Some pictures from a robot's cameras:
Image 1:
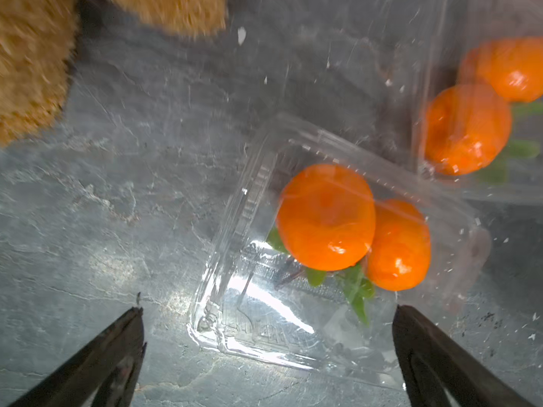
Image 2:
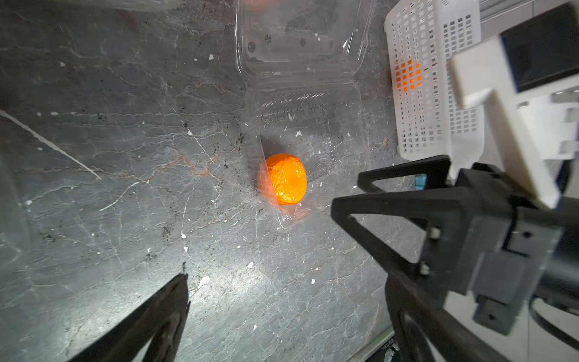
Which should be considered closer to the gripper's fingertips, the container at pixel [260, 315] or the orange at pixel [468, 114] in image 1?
the container
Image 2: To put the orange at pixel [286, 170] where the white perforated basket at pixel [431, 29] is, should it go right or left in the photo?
right
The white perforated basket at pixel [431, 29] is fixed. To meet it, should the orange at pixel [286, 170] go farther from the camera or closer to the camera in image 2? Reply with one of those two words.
farther
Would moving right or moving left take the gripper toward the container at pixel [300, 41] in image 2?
right
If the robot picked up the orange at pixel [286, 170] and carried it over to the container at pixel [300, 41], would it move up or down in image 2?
up
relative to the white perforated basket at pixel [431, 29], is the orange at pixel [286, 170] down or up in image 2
down
